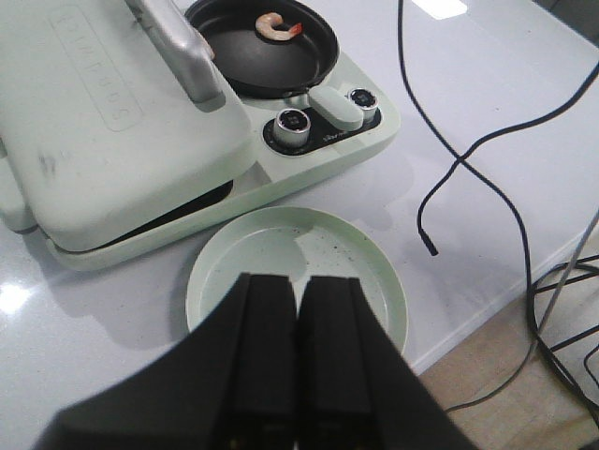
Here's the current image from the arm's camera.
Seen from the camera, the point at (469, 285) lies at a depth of 17.6 in.
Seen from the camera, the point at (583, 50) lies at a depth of 29.9 in.
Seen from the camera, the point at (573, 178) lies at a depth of 22.2 in.
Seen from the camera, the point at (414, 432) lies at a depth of 2.6 in.
